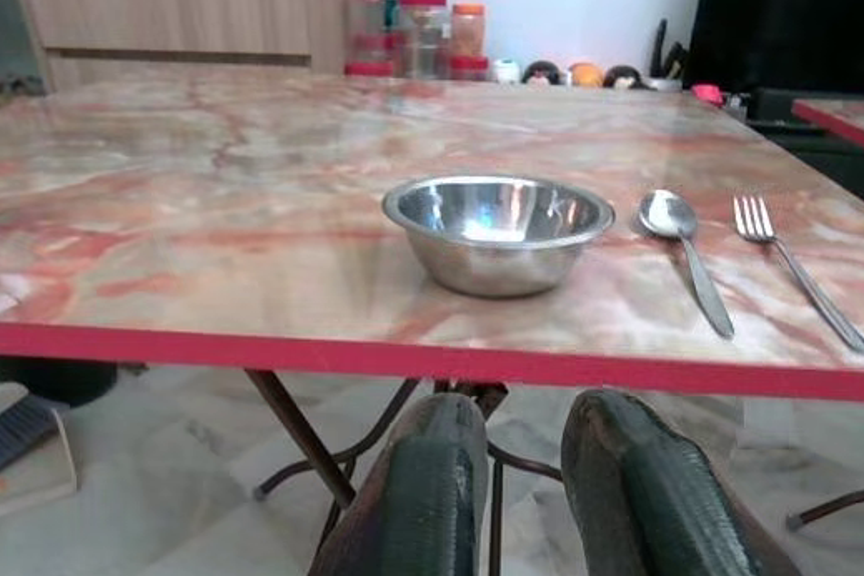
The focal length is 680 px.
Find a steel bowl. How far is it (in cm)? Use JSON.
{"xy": [526, 218], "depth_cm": 39.6}
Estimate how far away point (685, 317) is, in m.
0.336
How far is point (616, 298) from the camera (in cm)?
35.0
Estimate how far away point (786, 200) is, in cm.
52.4
